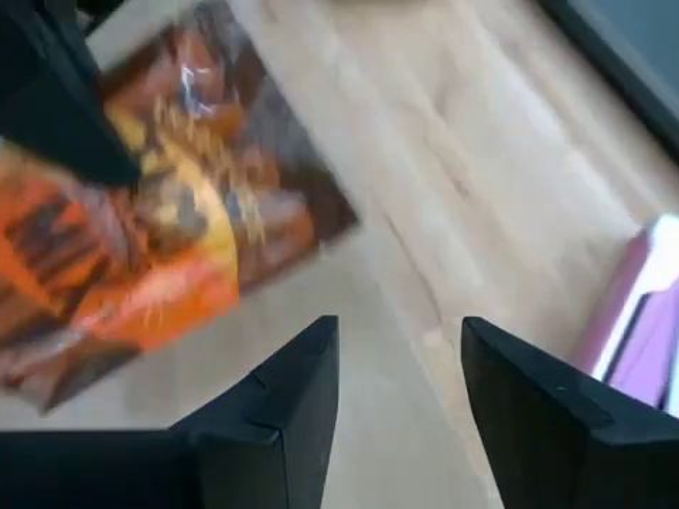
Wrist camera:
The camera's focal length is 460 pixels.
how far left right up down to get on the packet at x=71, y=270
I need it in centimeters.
10.4 to the left, 0.0 up
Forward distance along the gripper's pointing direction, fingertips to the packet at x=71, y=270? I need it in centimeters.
4.0
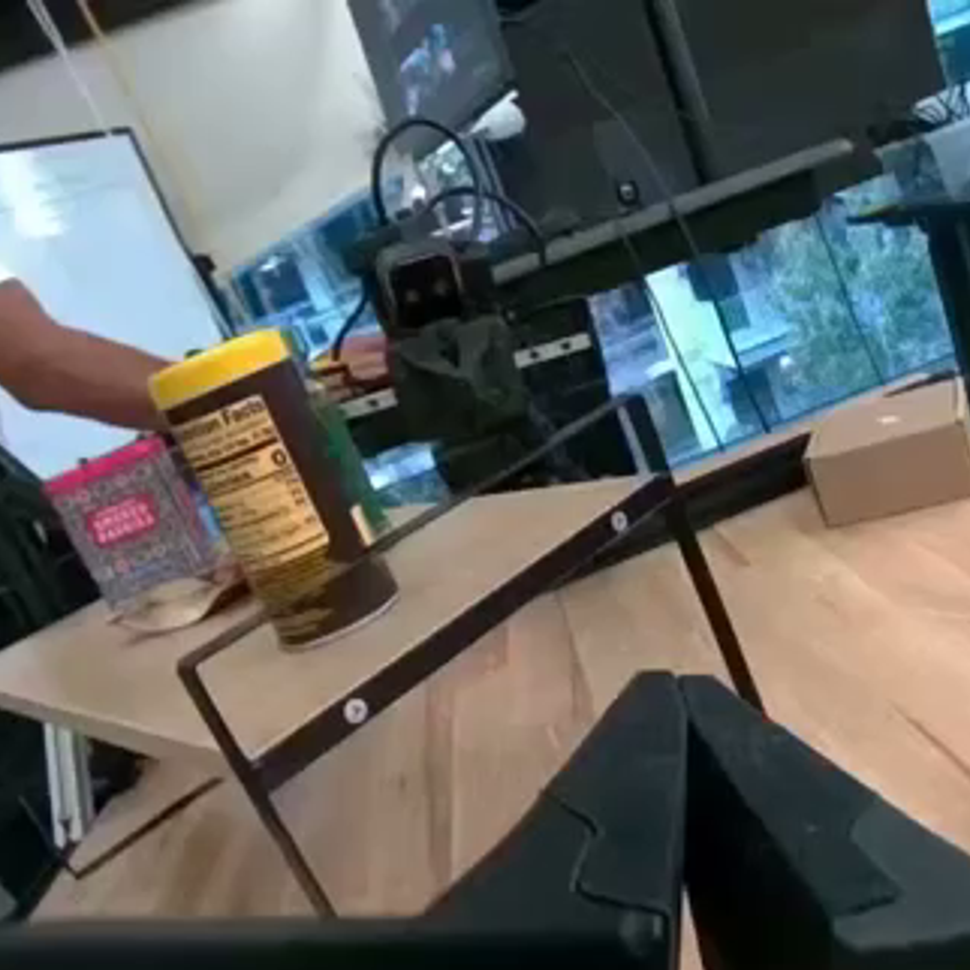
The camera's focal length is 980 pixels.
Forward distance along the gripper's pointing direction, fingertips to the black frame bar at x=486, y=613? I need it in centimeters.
18.6
